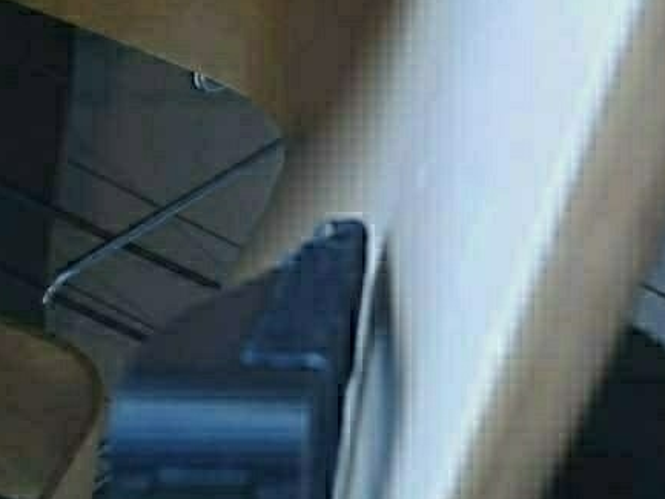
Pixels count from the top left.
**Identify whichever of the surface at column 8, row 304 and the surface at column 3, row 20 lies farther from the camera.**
surface at column 8, row 304

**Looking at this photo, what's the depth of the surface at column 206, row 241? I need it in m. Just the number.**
1.24

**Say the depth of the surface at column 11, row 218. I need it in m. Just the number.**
1.34

